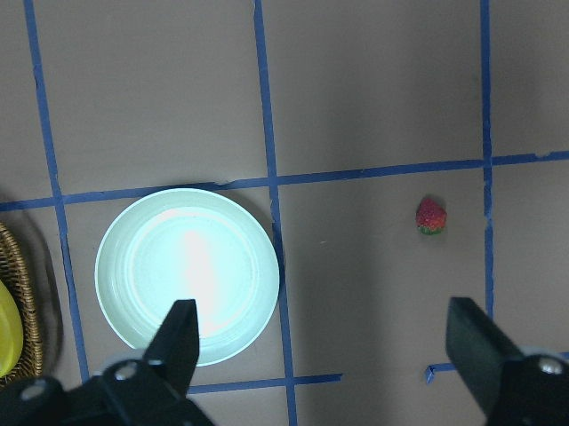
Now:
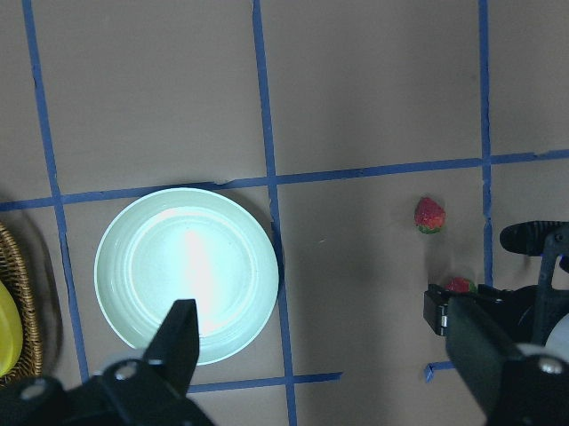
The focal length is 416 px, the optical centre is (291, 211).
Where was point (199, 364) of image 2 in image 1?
[200, 365]
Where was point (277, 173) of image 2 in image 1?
[278, 174]
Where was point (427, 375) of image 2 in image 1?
[427, 377]
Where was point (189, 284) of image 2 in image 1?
[190, 285]
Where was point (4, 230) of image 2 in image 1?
[5, 230]
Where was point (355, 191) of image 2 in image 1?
[356, 192]
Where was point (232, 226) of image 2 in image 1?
[233, 227]
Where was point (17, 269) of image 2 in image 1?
[18, 269]
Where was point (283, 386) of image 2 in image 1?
[283, 387]
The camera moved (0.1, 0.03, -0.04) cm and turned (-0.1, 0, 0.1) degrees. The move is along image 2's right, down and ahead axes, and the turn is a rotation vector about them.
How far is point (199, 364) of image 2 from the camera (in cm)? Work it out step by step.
In image 1: (200, 365)
Lens distortion: small
Without the rotation = (200, 365) rotated by (0.1, 0, -0.1) degrees = (200, 364)
Parallax in x = 200 - 199 = 1 px, too small to triangulate
Depth by eye ~ 46.7 cm
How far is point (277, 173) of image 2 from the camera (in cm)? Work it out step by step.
In image 1: (278, 174)
Lens distortion: small
Without the rotation = (278, 174) rotated by (0.1, 0, -0.1) degrees = (278, 173)
Parallax in x = 278 - 277 = 1 px, too small to triangulate
Depth by eye ~ 45.9 cm
